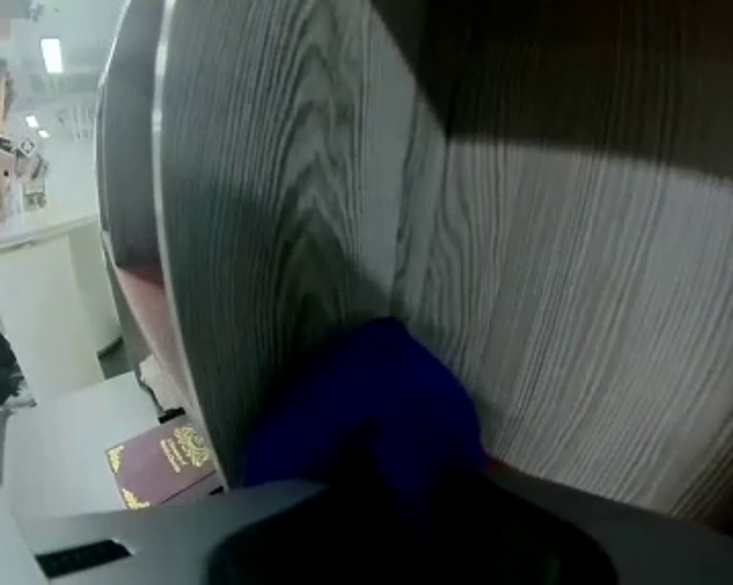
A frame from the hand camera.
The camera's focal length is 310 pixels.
Input: Give me the depth of the upright divider @ column 287, row 213.
Output: 10.6 centimeters
Input: By how much does the camera's distance to point column 478, row 340 exceed its distance to the shelf @ column 633, row 316?
Output: 6.2 centimeters
Input: Do you think point column 381, row 181 or point column 213, row 406 is closer to the camera?
Output: point column 213, row 406
Input: Based on this photo, what's the distance between point column 482, row 422 and the shelf @ column 633, row 316?
Output: 11.0 centimeters
Input: what is distance of point column 637, row 485 to the camera
Output: 10.5 centimeters
Input: How far off is point column 173, row 301 from whoever took this picture?
Output: 8.6 centimeters
Input: From where the camera stands, is point column 482, row 422 or point column 580, row 181 closer?
Output: point column 580, row 181
